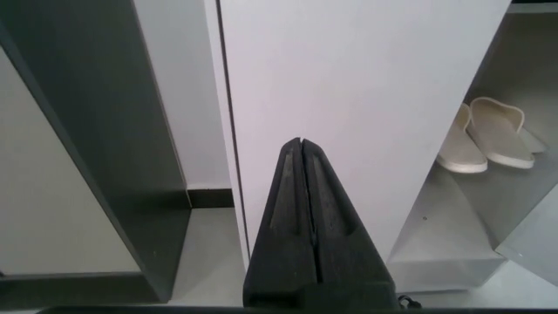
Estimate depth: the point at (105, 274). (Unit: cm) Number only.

49.2

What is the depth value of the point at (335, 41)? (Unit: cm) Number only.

24.6

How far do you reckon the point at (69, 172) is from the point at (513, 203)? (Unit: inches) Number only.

26.2

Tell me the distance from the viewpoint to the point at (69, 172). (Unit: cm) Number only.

33.4

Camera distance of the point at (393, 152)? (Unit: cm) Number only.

33.2

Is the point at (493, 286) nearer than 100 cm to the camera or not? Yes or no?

Yes

